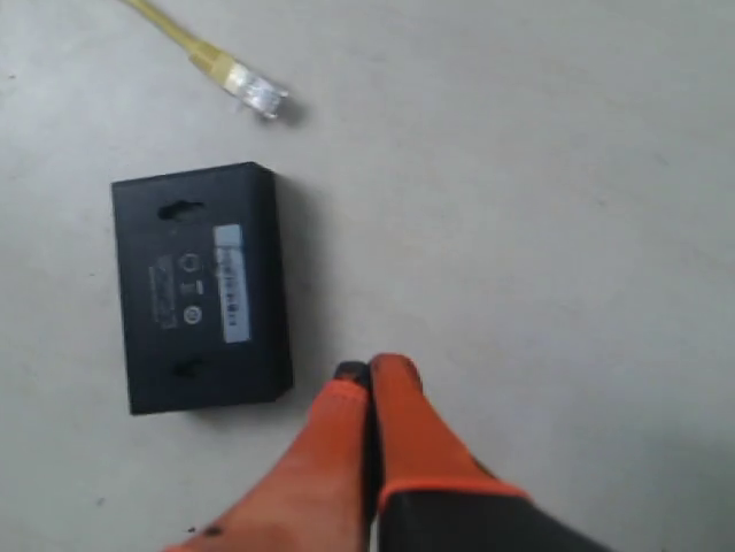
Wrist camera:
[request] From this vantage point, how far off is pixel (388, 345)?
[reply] Measured from the camera, pixel (388, 345) is 20.2 centimetres away.
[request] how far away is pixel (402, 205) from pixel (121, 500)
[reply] In the real scene, pixel (121, 500) and pixel (402, 205) are separated by 15.5 centimetres, point to point.
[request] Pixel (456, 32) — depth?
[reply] The depth of pixel (456, 32) is 20.0 centimetres.
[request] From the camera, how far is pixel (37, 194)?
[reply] From where the picture was taken, pixel (37, 194) is about 22.5 centimetres away.
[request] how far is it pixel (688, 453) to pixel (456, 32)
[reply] The straight-line distance between pixel (688, 453) and pixel (456, 32) is 16.3 centimetres.
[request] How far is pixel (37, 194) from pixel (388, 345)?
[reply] A straight line from pixel (37, 194) to pixel (388, 345) would be 15.0 centimetres long.
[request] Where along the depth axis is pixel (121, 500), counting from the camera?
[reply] The distance from the camera to pixel (121, 500) is 21.8 centimetres.
